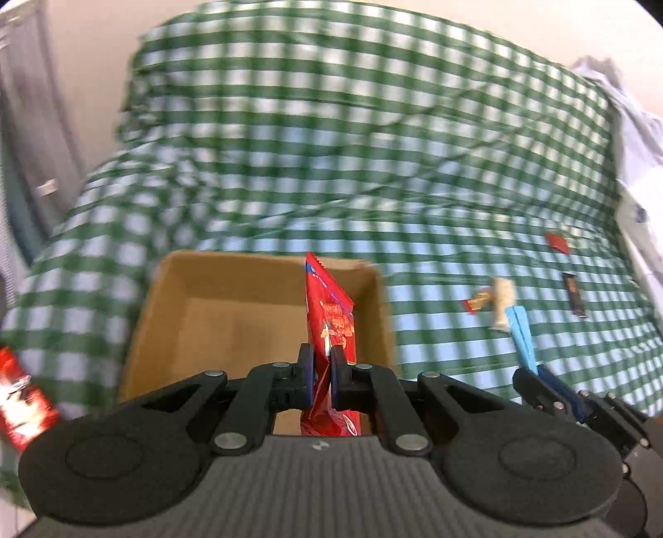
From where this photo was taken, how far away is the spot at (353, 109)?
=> From the lens, the spot at (353, 109) is about 53.5 cm away.
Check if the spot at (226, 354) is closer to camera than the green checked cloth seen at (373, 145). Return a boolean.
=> true
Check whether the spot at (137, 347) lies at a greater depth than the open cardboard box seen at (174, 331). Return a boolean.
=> false
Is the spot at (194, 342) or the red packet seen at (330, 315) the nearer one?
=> Between the spot at (194, 342) and the red packet seen at (330, 315), the one that comes first in depth is the red packet seen at (330, 315).
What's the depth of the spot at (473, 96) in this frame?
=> The camera sees the spot at (473, 96) at a depth of 51.4 cm.
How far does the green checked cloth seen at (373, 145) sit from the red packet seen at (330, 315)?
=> The distance of the red packet seen at (330, 315) from the green checked cloth seen at (373, 145) is about 52.2 cm.
